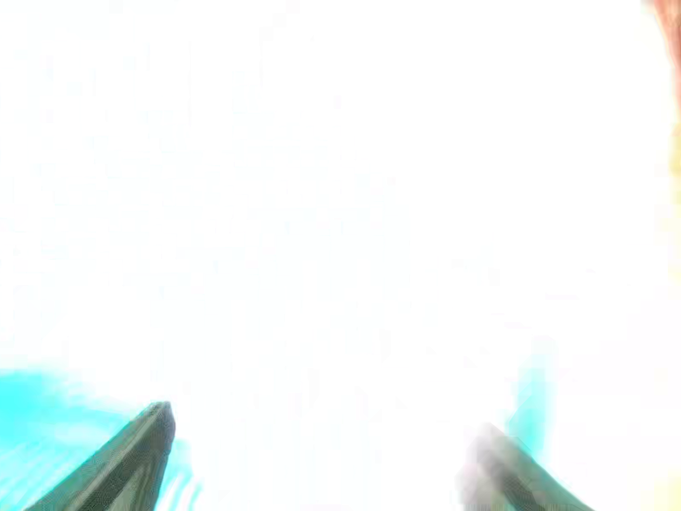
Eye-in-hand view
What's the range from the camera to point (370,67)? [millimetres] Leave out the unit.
222
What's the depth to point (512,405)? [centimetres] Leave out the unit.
20.6
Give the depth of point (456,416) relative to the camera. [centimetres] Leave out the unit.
9.4
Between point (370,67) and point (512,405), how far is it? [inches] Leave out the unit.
9.7
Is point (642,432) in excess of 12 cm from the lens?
Yes
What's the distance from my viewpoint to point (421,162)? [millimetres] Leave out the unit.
218
